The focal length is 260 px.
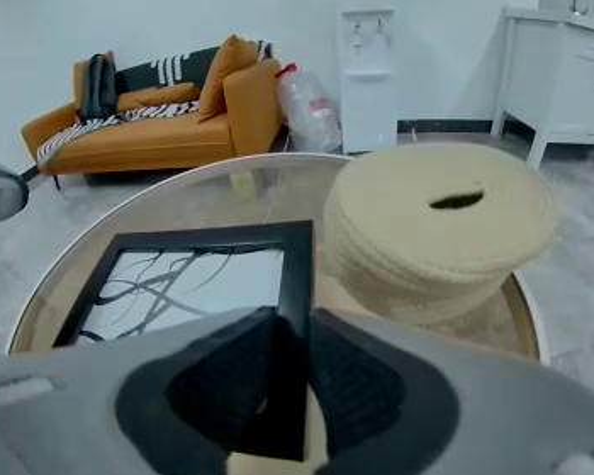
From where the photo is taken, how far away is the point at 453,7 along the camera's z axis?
3.032ft

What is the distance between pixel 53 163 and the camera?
121.7 cm

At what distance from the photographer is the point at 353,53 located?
1.000 m

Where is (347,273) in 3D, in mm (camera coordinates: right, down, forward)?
(39, 29, 200)

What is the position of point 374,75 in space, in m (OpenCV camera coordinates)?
(0.386, -0.766, 1.051)

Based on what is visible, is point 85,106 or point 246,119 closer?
point 246,119

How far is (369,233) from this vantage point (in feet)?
0.559

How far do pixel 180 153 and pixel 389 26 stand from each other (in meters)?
1.146

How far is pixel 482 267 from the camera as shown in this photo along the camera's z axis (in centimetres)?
14.9

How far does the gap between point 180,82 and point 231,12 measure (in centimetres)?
53.7

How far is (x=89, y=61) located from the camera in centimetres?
117.5

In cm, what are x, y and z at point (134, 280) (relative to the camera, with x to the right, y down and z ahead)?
(-10.3, 3.2, 15.1)

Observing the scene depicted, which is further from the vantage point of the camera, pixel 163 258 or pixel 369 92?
pixel 369 92

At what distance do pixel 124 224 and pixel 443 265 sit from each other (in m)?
0.469

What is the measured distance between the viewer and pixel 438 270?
0.499 ft

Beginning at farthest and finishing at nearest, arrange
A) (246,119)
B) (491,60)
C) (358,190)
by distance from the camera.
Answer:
(491,60), (246,119), (358,190)

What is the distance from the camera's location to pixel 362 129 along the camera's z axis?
1257mm

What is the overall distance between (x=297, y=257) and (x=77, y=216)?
1679mm

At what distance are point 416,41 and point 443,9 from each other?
0.808ft

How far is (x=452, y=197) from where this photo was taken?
0.204 meters

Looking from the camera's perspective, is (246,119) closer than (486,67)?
Yes

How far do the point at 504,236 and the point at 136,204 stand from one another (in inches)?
20.42

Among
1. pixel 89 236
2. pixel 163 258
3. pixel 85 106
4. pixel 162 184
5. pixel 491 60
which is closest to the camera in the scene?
pixel 163 258
